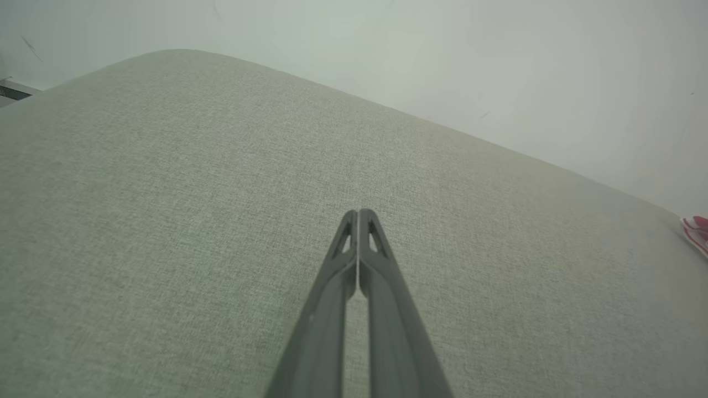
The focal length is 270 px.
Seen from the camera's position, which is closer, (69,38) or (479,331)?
(479,331)

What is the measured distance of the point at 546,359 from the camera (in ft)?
0.572

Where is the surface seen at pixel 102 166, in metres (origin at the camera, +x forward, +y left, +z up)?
(0.186, 0.182, 0.033)

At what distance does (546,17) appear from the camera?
18.21 inches

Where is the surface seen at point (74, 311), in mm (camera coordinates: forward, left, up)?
(125, 139, -50)

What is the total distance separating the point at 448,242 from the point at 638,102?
66.5 cm

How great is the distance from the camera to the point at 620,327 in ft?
0.683

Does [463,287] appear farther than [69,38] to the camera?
No

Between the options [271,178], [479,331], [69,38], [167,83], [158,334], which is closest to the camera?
[158,334]

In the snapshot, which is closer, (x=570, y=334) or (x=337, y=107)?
(x=570, y=334)

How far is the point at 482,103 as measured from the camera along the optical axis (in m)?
0.568

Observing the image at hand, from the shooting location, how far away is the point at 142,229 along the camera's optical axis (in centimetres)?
16.2

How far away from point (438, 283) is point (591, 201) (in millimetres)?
330

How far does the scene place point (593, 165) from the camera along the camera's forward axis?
2.065 ft

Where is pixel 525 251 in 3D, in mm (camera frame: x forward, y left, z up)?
(235, -153, -36)

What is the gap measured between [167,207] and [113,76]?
0.776 feet

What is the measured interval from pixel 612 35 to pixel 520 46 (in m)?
0.167

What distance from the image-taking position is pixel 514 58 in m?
0.508

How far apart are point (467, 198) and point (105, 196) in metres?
0.294

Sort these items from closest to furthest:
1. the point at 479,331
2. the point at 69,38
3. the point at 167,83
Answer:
the point at 479,331
the point at 167,83
the point at 69,38

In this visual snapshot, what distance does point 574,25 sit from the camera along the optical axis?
1.520 feet

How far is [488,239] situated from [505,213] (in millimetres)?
53

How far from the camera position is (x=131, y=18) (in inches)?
20.03
